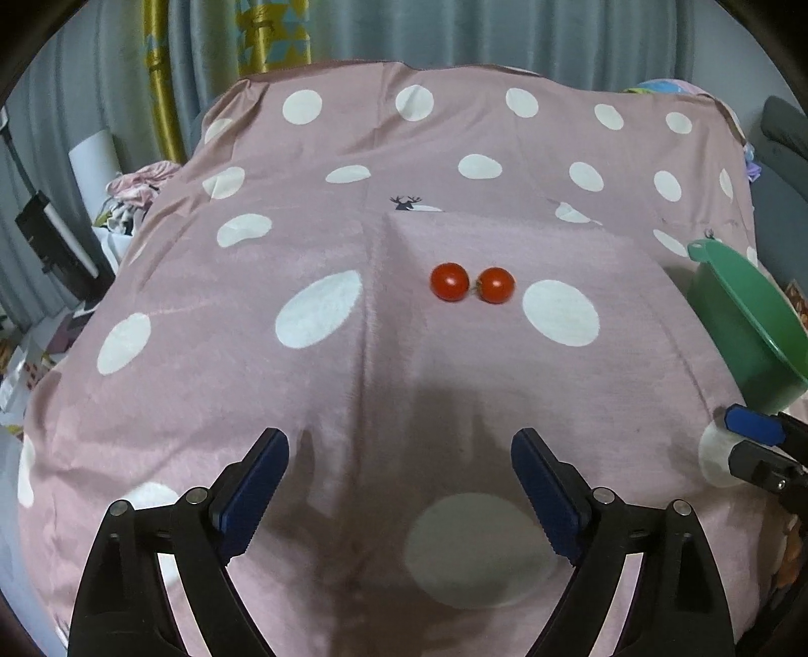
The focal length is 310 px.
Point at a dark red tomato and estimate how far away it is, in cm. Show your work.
Pixel: (450, 279)
Edge pixels: (430, 282), (469, 282)
Span in pixels = 469 - 430 = 39 px
True span: about 2.9 cm
Distance from the camera = focal length * true span / span in pixels = 310 * 2.9 / 39 = 23.1 cm
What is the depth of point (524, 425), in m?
0.17
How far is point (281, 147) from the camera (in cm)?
41.2
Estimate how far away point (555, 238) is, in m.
0.26
